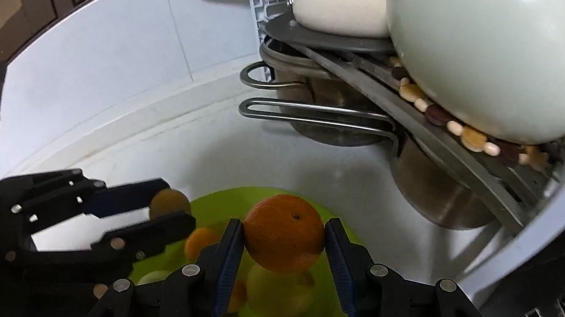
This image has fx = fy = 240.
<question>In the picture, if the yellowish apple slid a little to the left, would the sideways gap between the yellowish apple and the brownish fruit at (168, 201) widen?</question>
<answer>no</answer>
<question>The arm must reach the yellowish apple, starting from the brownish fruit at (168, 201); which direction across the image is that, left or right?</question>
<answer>right</answer>
